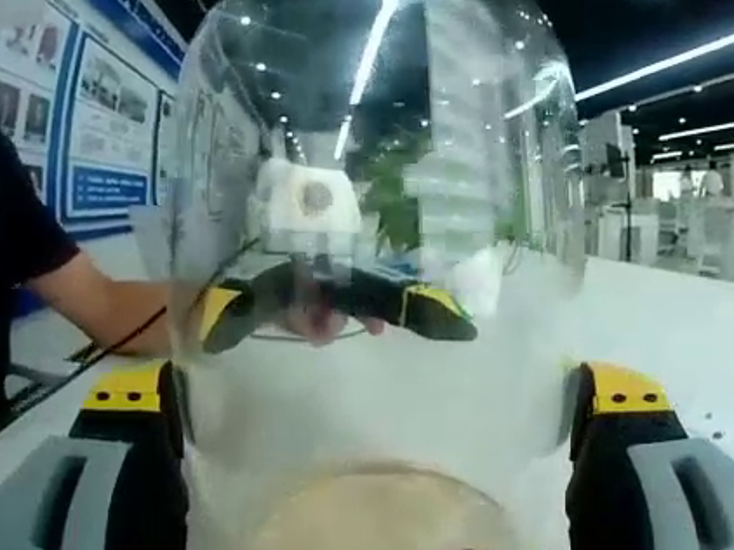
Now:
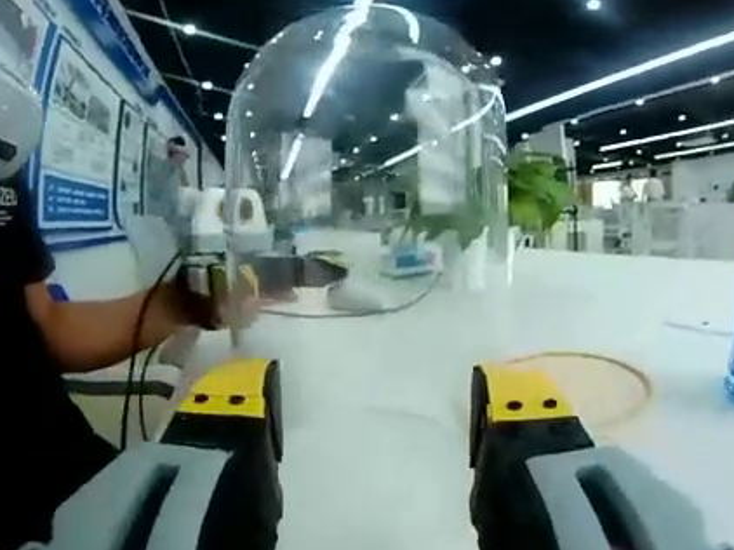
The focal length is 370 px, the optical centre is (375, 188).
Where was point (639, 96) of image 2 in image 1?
[696, 82]
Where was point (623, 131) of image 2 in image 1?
[682, 119]
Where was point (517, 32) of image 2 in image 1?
[561, 8]
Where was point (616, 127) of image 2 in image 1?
[674, 116]
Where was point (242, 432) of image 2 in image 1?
on the gripper
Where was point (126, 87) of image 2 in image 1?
[162, 78]
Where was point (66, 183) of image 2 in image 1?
[98, 172]
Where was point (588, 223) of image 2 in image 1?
[643, 218]
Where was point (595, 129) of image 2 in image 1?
[651, 118]
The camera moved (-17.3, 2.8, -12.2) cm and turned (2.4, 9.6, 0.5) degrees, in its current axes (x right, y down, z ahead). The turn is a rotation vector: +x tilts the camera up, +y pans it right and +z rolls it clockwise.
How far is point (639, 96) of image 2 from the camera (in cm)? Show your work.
Same point in image 1: (696, 82)
Lens distortion: too large to triangulate
Estimated depth ≈ 391.8 cm
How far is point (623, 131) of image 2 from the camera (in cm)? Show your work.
Same point in image 1: (682, 119)
Lens distortion: too large to triangulate
Estimated depth ≈ 486.3 cm
